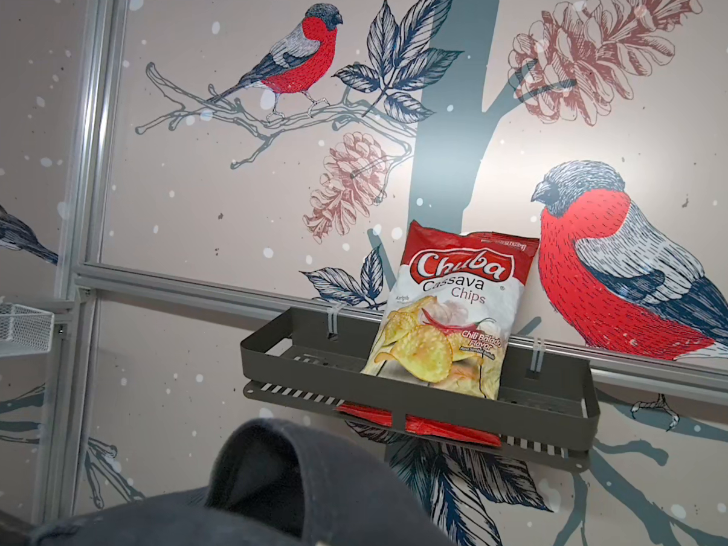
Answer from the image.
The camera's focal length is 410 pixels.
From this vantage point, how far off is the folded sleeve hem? I don't see a folded sleeve hem.
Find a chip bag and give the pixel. (x=443, y=314)
